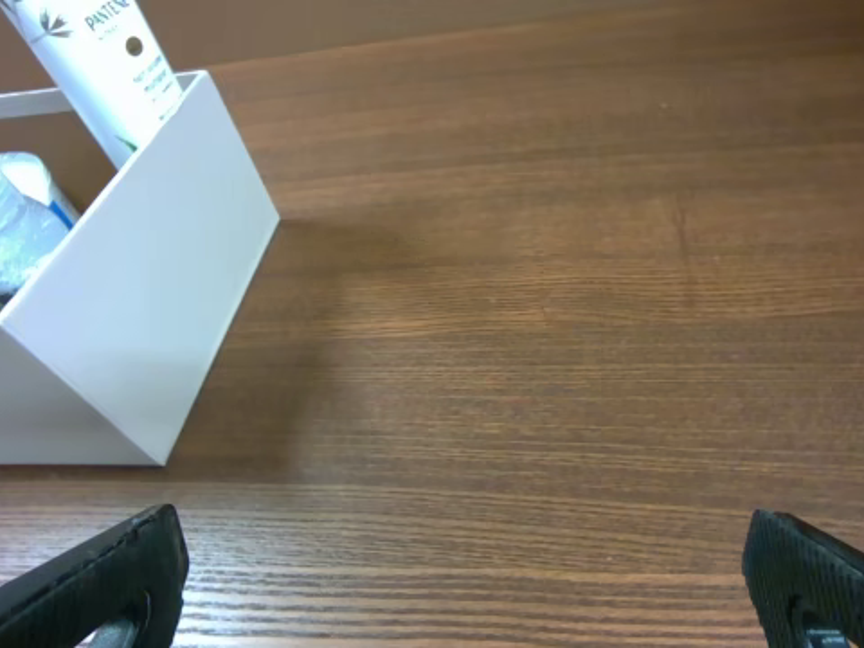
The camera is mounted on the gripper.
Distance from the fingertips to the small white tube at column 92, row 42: 28.4 cm.
